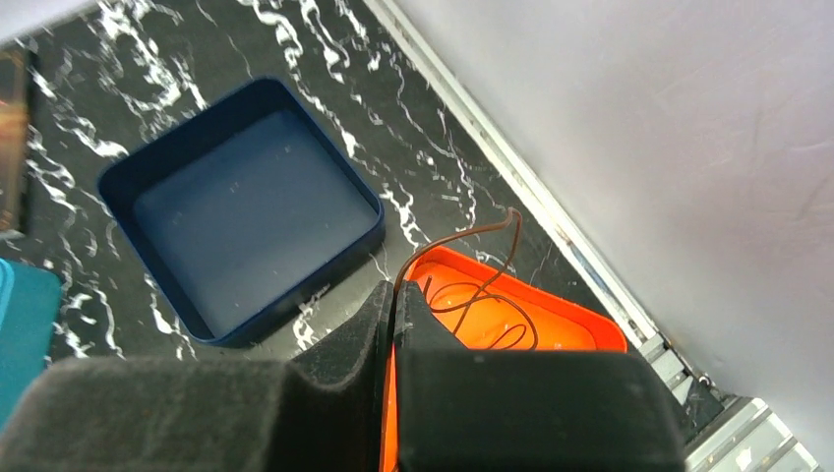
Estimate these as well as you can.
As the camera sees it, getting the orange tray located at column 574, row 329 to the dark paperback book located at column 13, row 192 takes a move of 20.6 inches left, 5.0 inches up and 0.1 inches forward.
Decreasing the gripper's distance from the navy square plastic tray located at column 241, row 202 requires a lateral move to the left.
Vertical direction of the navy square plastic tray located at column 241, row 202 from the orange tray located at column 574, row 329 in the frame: up
